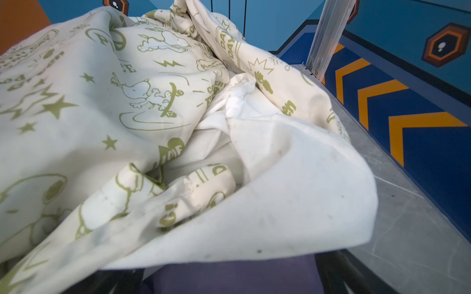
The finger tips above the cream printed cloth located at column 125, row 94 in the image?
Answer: No.
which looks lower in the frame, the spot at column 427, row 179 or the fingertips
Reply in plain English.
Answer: The fingertips are lower in the frame.
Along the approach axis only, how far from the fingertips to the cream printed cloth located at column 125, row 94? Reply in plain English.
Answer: Roughly 2.9in ahead of the tips.
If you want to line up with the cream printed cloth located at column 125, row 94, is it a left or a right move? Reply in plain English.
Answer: Looks like left.
